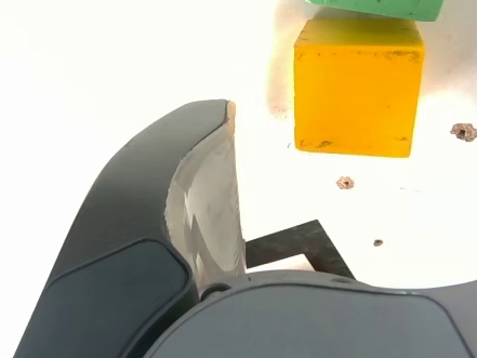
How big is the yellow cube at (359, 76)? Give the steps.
Real size ≈ 4.8 cm
Endpoints: (359, 20), (359, 154)
Size in the image = 154 − 20 = 134 px
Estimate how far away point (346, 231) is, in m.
0.21
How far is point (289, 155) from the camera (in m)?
0.20
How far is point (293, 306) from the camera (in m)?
0.06
